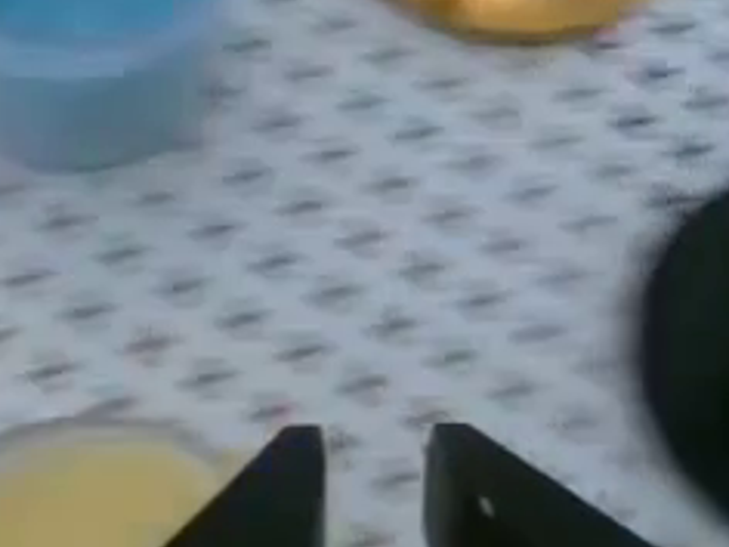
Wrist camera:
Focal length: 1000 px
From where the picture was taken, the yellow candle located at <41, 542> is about 0.15 m away.
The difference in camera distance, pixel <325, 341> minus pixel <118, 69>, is 0.03 m.
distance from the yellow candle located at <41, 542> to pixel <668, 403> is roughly 0.10 m
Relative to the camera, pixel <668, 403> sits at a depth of 0.17 m.
